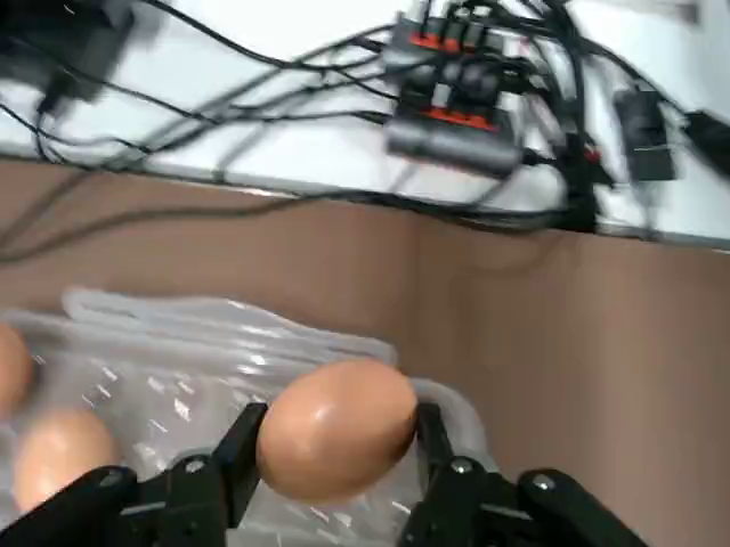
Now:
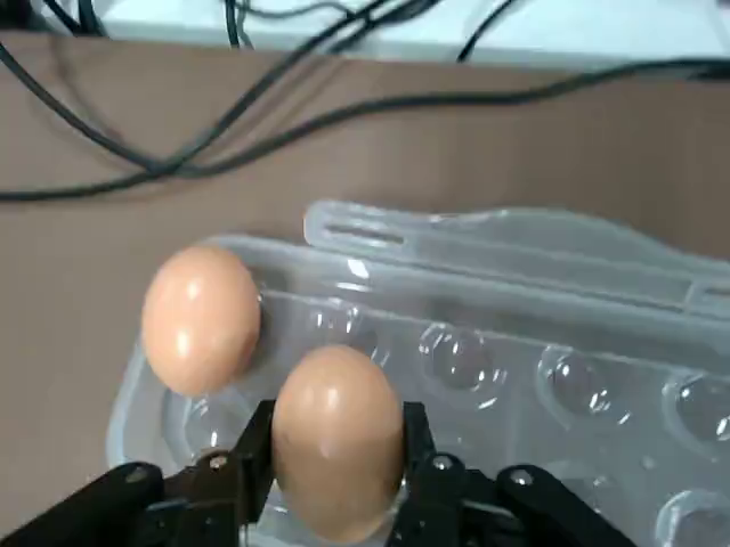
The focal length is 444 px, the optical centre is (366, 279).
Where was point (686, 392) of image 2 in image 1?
hidden
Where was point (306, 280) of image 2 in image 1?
[71, 343]
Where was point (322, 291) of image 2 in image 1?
[83, 351]
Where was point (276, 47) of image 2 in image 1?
[77, 163]
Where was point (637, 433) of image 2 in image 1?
hidden
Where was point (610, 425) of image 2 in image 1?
hidden
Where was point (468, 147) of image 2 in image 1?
[203, 247]
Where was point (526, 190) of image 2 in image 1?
[238, 279]
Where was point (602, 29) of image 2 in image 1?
[310, 165]
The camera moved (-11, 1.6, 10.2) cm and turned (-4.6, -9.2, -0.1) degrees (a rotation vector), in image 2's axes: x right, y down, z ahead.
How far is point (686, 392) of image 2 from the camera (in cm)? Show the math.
Same point in image 1: hidden, so can't triangulate
Estimated depth ≈ 17.2 cm
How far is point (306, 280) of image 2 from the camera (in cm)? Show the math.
Same point in image 1: (71, 343)
Lens distortion: small
Corrected for the turn = (71, 343) rotated by (4.6, 9.2, 0.1) degrees = (166, 303)
Shift in x = 166 - 306 = -140 px
Pixels from centre = 166 - 366 = -200 px
Depth = (focal length * move right - pixels from centre * move ahead) / shift = (444 * (-11) - (-200) * 10.2) / (-140) = (-4884 - (-2040)) / (-140) = -2844 / (-140) = 20.3 cm
